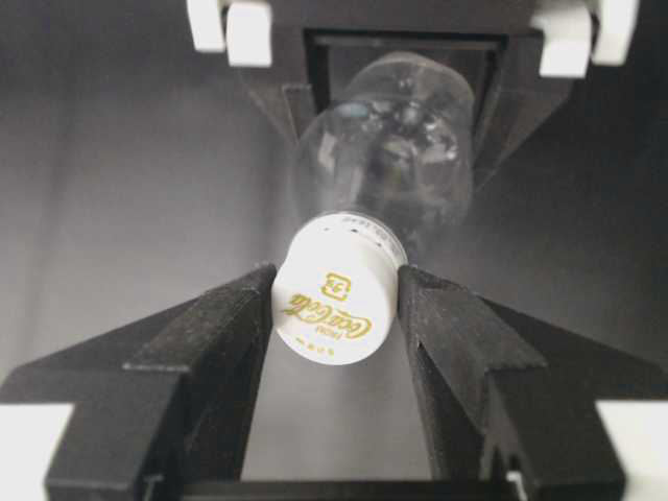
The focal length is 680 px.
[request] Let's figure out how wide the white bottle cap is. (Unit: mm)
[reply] Close to 27 mm.
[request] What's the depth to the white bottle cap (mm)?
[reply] Looks like 151 mm.
